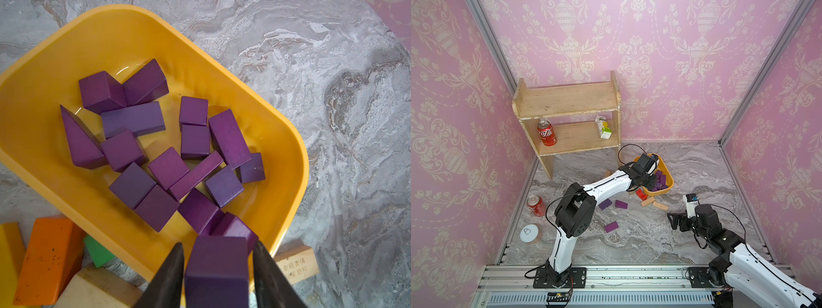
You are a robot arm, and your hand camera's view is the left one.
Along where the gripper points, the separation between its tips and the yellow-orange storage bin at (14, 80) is 3 in.
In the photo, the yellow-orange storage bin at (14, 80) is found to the left of the gripper.
